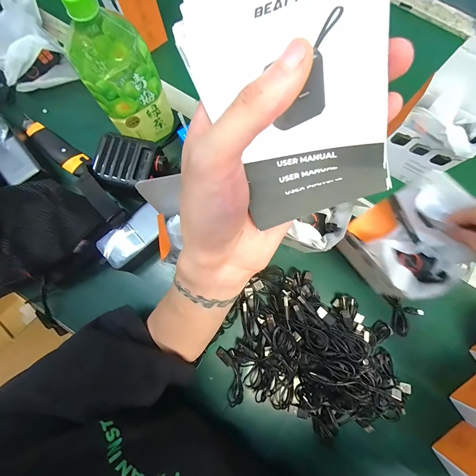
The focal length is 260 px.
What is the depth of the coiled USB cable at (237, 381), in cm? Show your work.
Edges: (220, 346), (235, 406)
Physical size across the line of sight: about 9.2 cm
Size in the image = sqrt((235 - 220)^2 + (406 - 346)^2) = 62 px
Depth = focal length * physical size / size in the image = 260 * 9.2 / 62 = 38.6 cm
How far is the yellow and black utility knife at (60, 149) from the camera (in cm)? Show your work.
Edges: (22, 124), (86, 169)
Physical size across the line of sight: about 13.3 cm
Size in the image = sqrt((86 - 22)^2 + (169 - 124)^2) = 78 px
Depth = focal length * physical size / size in the image = 260 * 13.3 / 78 = 44.3 cm
